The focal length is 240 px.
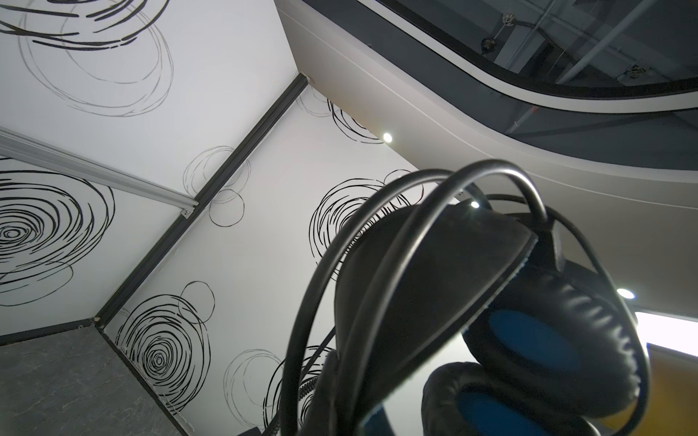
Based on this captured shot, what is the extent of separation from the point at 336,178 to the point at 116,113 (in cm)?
51.4

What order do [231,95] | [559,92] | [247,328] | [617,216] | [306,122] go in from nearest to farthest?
[231,95] < [247,328] < [306,122] < [559,92] < [617,216]

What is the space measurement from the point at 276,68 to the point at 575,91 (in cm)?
160.4

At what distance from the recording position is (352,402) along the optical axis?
0.218 ft

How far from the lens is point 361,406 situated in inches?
2.57

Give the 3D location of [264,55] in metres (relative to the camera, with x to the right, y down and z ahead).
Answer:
(-0.220, -0.418, 0.651)

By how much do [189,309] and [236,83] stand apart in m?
0.630

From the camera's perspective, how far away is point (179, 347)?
72.8 centimetres

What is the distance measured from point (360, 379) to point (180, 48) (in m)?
0.651

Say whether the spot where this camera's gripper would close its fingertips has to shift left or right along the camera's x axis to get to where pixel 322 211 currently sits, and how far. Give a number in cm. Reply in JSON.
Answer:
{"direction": "left", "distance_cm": 7.3}

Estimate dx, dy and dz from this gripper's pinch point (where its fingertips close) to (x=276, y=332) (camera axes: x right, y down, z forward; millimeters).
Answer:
(-203, 250, 615)

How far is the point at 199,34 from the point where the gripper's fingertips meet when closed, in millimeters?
649

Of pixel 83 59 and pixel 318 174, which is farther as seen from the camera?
pixel 318 174

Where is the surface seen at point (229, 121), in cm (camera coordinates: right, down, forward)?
(-33.6, -26.9, 69.5)

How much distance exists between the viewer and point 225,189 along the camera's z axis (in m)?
0.795

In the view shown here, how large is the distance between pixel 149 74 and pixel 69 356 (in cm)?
65.5

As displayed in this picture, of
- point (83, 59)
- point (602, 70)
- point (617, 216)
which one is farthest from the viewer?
point (617, 216)

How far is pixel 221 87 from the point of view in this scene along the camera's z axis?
2.000ft

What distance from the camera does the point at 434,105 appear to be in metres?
2.085

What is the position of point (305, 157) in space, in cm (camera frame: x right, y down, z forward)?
(-13.3, -19.3, 78.6)

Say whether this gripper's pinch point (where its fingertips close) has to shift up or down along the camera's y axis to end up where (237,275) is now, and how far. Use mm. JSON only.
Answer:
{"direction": "down", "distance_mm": 103}

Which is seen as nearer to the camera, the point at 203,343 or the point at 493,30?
the point at 203,343

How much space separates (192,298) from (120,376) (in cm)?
22.8

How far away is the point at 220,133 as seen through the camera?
0.696 m

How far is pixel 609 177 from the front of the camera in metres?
1.539

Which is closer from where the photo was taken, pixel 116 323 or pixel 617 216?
pixel 116 323

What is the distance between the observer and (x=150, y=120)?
528 mm
